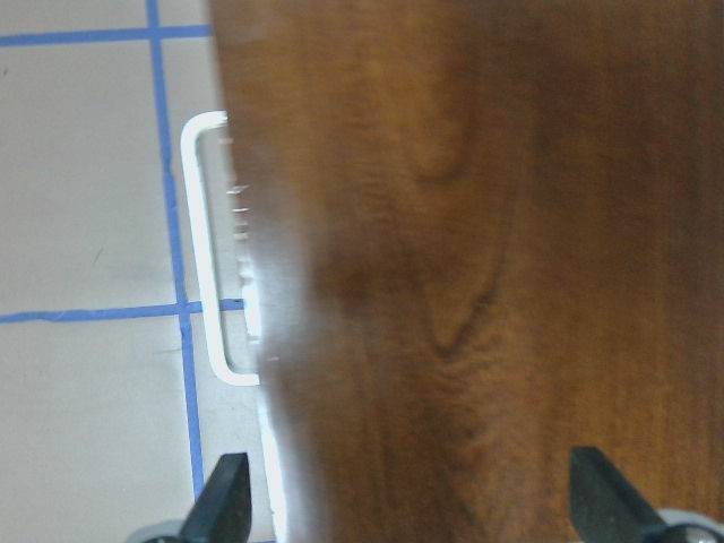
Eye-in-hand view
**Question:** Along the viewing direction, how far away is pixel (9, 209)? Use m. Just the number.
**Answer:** 0.438

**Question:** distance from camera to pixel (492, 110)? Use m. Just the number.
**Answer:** 0.261

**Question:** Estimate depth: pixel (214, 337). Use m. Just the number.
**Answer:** 0.471

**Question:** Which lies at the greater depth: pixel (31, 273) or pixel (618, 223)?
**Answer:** pixel (31, 273)

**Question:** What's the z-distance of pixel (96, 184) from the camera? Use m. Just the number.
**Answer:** 0.444

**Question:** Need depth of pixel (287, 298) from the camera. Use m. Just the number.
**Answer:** 0.261

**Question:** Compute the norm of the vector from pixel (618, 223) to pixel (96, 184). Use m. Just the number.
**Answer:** 0.403

